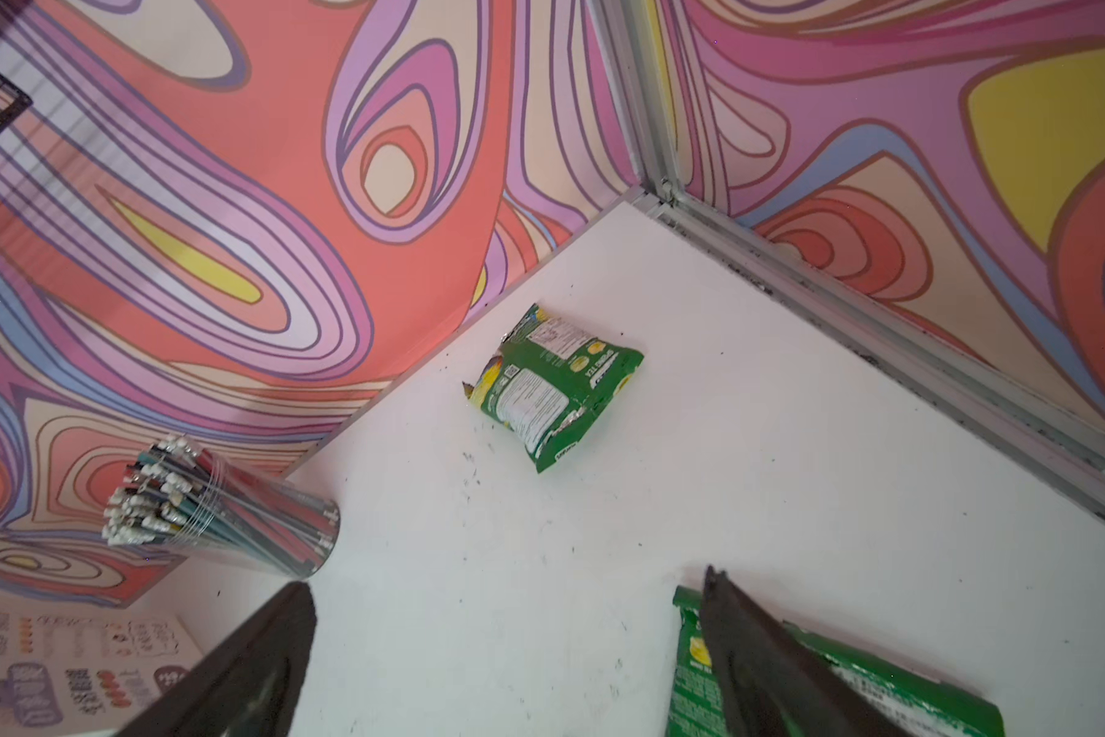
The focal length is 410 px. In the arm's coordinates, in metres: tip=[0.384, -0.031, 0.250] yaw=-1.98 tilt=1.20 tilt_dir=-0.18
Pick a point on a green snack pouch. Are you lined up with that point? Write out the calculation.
Green snack pouch: at (554, 374)
Going straight down, the gripper lands at: (676, 670)
Error right in the picture ≈ -0.047 m
Error up in the picture ≈ 0.206 m
Picture right, in the arm's axes = (cos(yaw), sin(yaw)) = (cos(-1.98), sin(-1.98)) = (-0.398, -0.917)
Picture up, in the arm's axes = (-sin(yaw), cos(yaw)) = (0.917, -0.398)
Move = error right × picture right + error up × picture up = -0.047 × (-0.398, -0.917) + 0.206 × (0.917, -0.398) = (0.208, -0.039) m
Goal = tip + move = (0.384, -0.031) + (0.208, -0.039) = (0.592, -0.070) m
Distance to move = √(0.208² + (-0.039)²) = 0.212 m
Lined up (within 0.02 m)? 0.212 ≥ 0.02, so no
